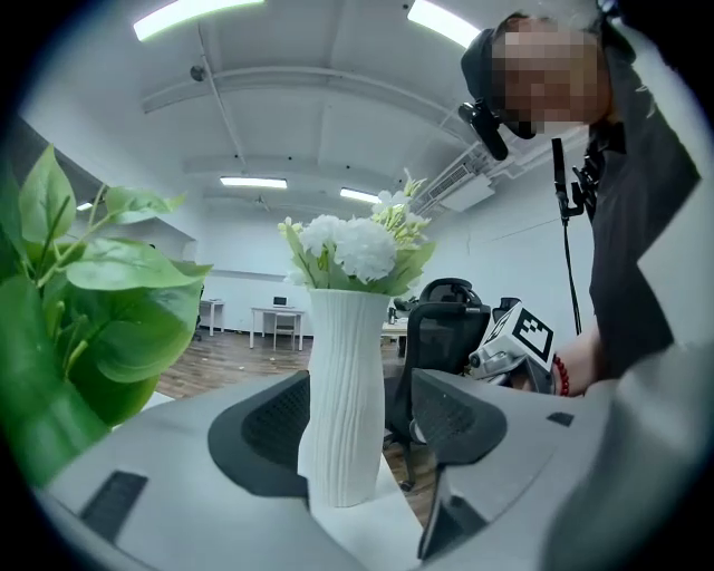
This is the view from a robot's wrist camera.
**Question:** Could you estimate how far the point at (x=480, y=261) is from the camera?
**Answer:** 2.71 m, roughly.

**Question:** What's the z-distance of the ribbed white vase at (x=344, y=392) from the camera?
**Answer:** Somewhere near 0.13 m.

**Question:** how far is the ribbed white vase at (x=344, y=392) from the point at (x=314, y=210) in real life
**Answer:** They're about 4.17 m apart.

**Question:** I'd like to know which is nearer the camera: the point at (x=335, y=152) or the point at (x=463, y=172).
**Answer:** The nearer one is the point at (x=463, y=172).

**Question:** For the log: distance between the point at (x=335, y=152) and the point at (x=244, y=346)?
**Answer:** Best guess: 3.74 m.

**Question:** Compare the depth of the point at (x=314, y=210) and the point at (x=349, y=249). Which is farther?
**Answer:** The point at (x=314, y=210) lies farther out.

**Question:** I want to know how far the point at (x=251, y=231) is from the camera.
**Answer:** About 3.42 m.

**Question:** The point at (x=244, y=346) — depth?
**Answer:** Around 2.60 m.

